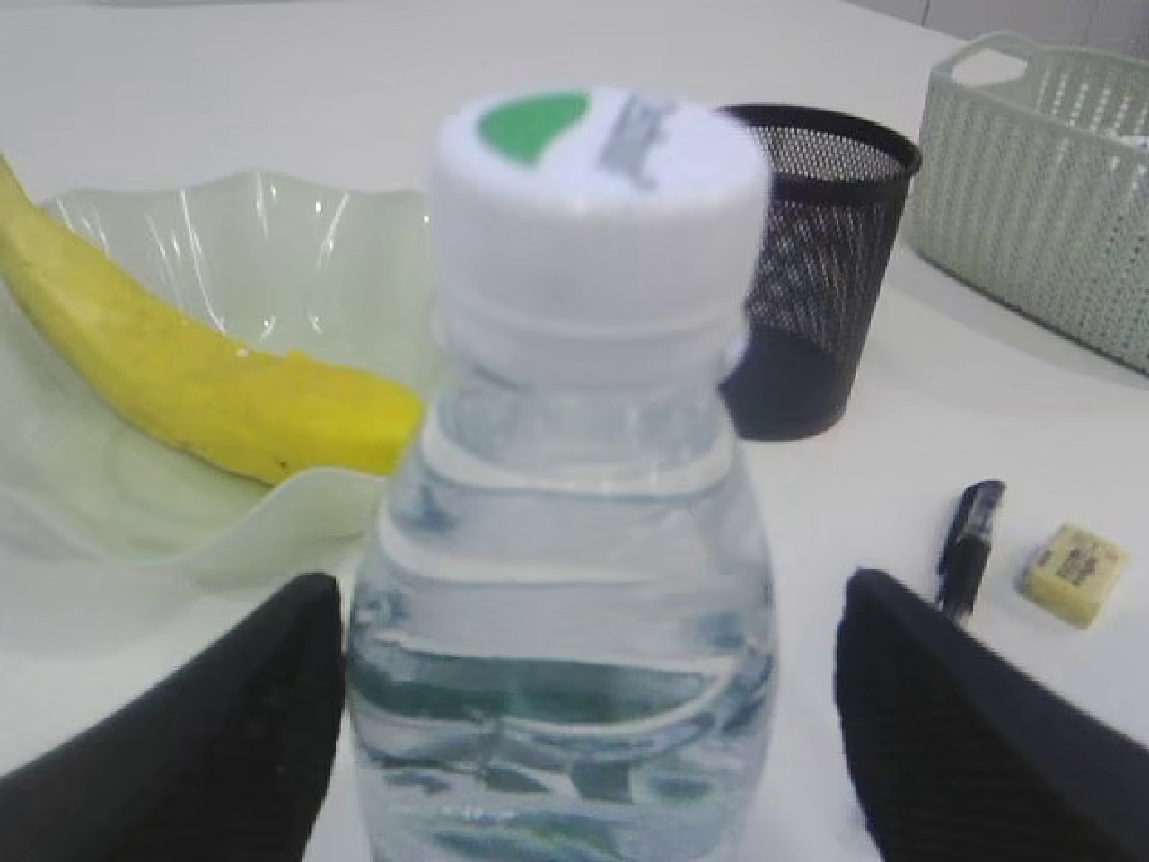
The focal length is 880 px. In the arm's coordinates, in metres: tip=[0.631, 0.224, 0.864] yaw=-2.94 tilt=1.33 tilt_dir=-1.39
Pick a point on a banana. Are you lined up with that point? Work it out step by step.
Banana: pixel (182, 378)
Where the gripper would land, going straight down: (592, 633)
Offset right in the picture: about -0.124 m
Offset up in the picture: about 0.160 m
Picture right, in the arm's axes = (cos(yaw), sin(yaw)) = (cos(-2.94), sin(-2.94)) = (-0.980, -0.200)
Picture up, in the arm's axes = (-sin(yaw), cos(yaw)) = (0.200, -0.980)
Move = offset right * picture right + offset up * picture up = -0.124 * (-0.980, -0.200) + 0.160 * (0.200, -0.980) = (0.154, -0.132) m
New position = tip + move = (0.631, 0.224) + (0.154, -0.132) = (0.785, 0.092) m
Distance to move = sqrt(0.154^2 + (-0.132)^2) = 0.203 m
Lined up (within 0.02 m)? 0.203 >= 0.02, so no
